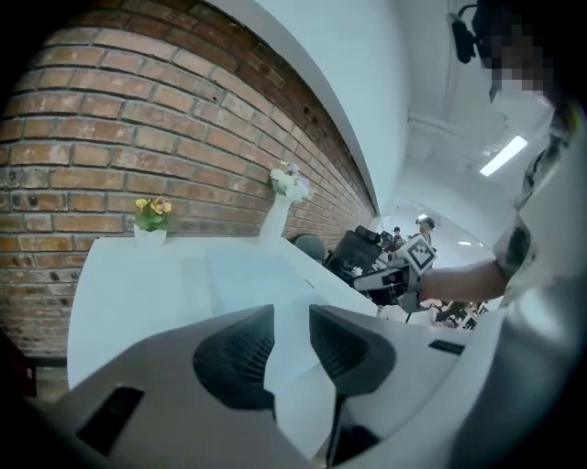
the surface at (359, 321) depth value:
65 millimetres
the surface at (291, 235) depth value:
890 millimetres
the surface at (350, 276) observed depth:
1350 millimetres
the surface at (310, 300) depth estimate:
406 millimetres
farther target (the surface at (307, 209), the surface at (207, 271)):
the surface at (307, 209)
